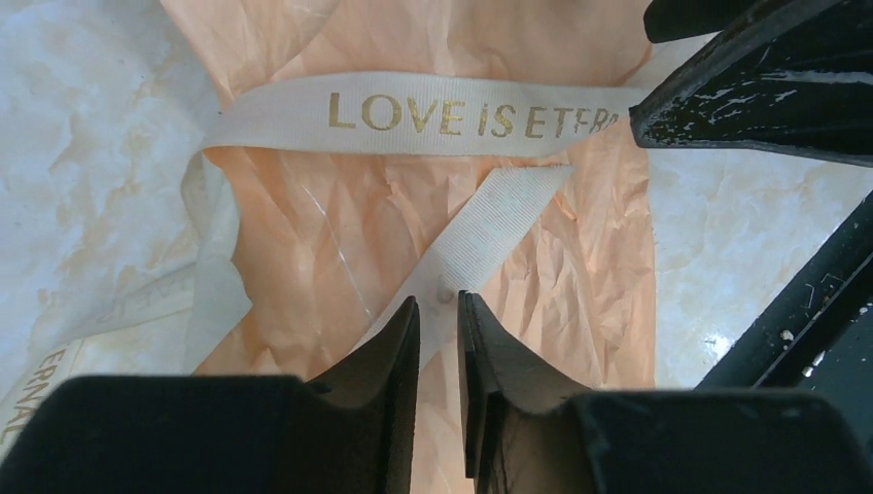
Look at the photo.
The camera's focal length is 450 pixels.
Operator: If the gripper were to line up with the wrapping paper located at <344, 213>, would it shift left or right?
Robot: My answer: left.
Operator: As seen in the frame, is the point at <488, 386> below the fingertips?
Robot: Yes.
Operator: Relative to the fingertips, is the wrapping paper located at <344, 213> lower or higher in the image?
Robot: The wrapping paper located at <344, 213> is higher in the image.
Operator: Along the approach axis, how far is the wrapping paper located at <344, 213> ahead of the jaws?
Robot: 3.2 centimetres more.
